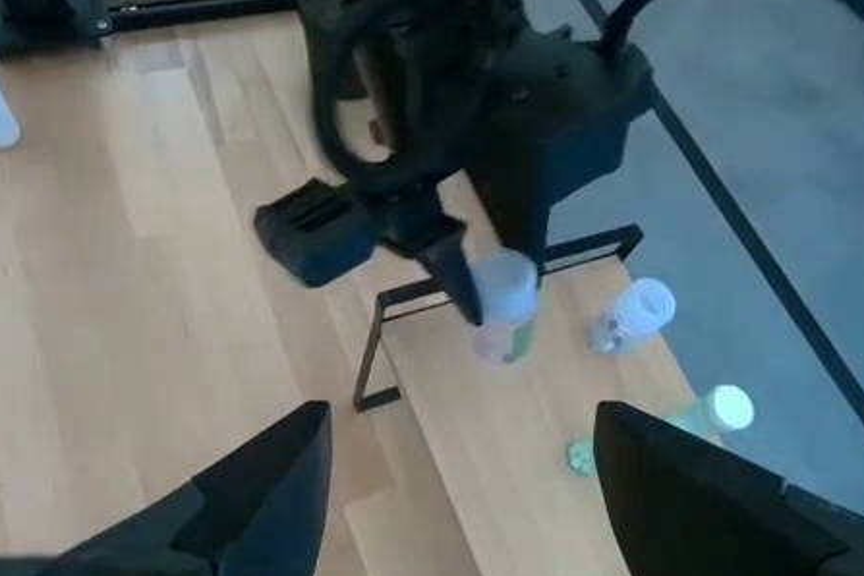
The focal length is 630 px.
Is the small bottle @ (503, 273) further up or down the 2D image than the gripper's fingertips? up
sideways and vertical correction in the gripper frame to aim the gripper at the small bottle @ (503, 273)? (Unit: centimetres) right: 4.1 centimetres and down: 2.5 centimetres
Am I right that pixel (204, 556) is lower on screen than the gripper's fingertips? yes
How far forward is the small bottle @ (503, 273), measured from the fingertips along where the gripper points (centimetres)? 19.4 centimetres
